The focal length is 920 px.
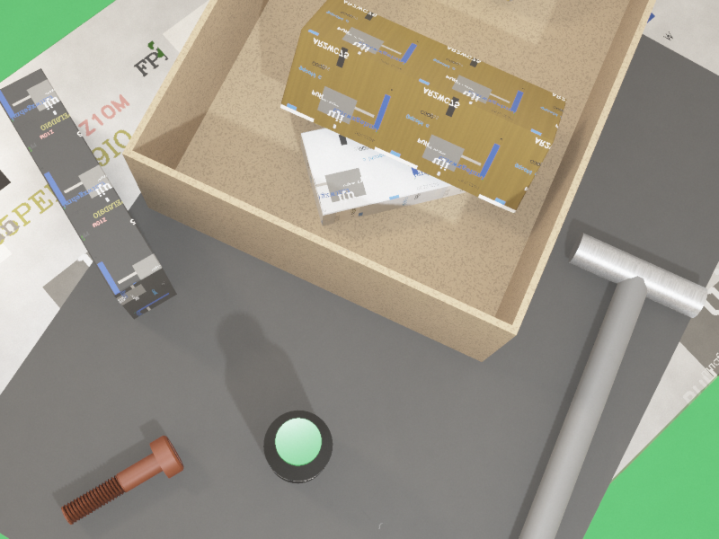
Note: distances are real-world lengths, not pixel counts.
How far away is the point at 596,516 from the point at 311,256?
3.275 feet

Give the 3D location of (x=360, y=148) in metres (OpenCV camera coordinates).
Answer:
(0.001, -0.098, 0.748)

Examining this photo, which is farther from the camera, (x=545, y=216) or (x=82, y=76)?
(x=82, y=76)

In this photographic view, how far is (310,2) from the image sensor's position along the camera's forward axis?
812 mm

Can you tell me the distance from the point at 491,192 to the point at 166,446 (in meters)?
0.313

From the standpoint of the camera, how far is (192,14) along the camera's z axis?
0.806m

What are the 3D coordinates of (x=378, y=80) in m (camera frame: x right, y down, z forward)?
(0.014, -0.142, 0.692)

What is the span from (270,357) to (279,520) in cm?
12.5

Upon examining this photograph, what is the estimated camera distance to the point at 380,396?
2.402 feet

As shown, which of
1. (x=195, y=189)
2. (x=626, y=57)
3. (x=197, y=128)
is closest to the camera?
(x=195, y=189)

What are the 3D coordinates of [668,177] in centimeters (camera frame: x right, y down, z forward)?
(26.6, -8.0, 79.6)

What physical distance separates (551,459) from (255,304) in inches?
10.32

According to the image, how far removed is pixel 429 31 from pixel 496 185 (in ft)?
0.589

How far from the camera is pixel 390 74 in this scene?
685mm

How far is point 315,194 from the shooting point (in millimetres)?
748

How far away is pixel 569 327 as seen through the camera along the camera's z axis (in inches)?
29.79

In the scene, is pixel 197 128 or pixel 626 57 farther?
pixel 197 128

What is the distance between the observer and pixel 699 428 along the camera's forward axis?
60.31 inches

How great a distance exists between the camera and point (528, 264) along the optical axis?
689mm

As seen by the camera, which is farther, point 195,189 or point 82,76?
point 82,76

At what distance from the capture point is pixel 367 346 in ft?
2.433

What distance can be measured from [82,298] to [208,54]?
21.7 cm

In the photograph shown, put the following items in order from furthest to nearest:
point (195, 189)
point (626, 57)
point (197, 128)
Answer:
point (197, 128) > point (626, 57) > point (195, 189)
